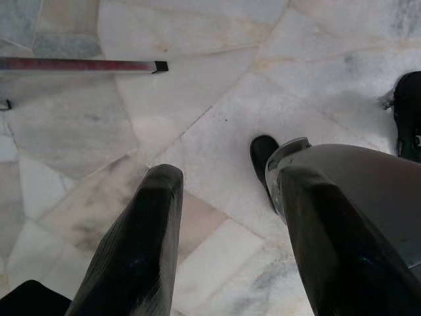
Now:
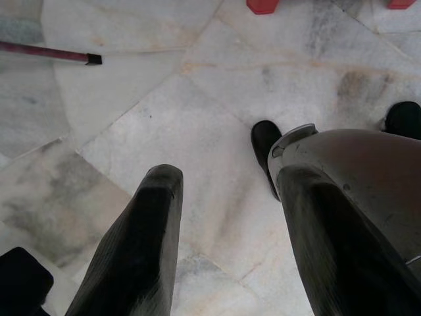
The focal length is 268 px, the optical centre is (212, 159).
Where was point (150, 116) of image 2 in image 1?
[226, 120]
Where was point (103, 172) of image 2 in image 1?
hidden
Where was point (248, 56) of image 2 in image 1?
[328, 46]
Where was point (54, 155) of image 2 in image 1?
[124, 172]
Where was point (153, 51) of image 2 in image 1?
[224, 50]
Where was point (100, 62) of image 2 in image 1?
[166, 69]
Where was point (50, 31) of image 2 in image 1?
[109, 42]
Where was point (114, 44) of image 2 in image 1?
[180, 47]
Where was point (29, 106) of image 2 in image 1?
[93, 123]
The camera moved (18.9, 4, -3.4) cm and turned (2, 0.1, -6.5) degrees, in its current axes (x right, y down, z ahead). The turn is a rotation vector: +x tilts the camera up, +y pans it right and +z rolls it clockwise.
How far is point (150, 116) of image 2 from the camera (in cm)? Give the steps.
In image 1: (226, 120)
Lens distortion: small
Without the rotation = (226, 120) rotated by (-2, -0.1, 6.5) degrees = (229, 131)
Parallax in x = 229 - 150 = 79 px
Pixels from centre = 229 - 212 = 17 px
Depth = (focal length · move right - pixels from centre · move ahead) / parallax = (268 · 18.9 - 17 · (-3.4)) / 79 = (5065.2 - (-57.8)) / 79 = 5123 / 79 = 64.8 cm
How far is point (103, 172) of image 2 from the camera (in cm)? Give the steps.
In image 1: hidden, so can't triangulate
Depth by eye ≈ 68.1 cm
